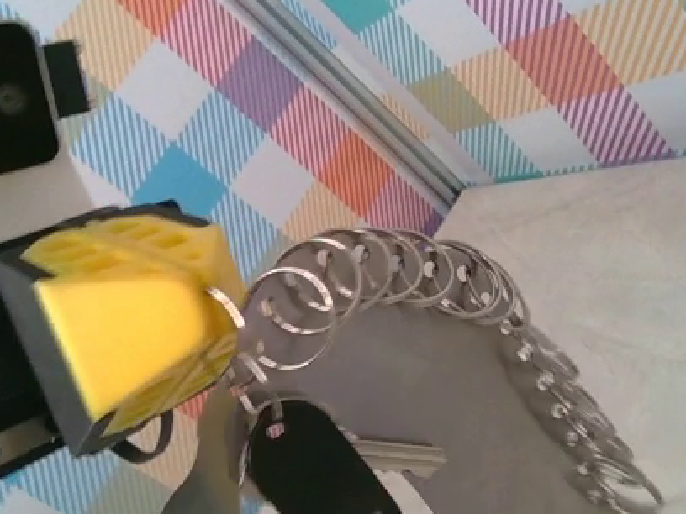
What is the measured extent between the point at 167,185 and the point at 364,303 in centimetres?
68.3

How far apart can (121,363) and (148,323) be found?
1.2 centimetres

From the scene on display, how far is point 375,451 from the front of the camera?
153 millimetres

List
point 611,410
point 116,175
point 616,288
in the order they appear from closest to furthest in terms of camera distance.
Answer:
point 611,410 < point 616,288 < point 116,175

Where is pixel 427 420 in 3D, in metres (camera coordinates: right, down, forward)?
(0.020, 0.040, 0.159)

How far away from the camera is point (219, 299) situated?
14.1 cm

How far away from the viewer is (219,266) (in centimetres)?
15.0

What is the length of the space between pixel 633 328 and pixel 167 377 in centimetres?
49.1

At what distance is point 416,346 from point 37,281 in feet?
0.29

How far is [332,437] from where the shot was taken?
141mm

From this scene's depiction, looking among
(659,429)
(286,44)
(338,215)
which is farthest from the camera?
(338,215)

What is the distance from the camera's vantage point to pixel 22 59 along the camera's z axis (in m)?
0.18

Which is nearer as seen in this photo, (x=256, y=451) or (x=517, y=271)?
(x=256, y=451)

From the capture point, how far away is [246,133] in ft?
2.76

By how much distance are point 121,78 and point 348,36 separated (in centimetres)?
27.4

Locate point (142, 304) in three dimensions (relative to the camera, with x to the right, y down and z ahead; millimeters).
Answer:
(-44, 10, 140)

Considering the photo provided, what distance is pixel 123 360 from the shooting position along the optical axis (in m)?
0.14

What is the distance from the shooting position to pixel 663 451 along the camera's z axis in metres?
0.46

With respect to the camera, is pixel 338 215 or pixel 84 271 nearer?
pixel 84 271

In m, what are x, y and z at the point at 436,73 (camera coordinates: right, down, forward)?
(0.105, -0.209, 0.786)

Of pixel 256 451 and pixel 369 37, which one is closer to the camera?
pixel 256 451

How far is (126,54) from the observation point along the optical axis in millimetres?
773

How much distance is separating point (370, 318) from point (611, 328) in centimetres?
47.1
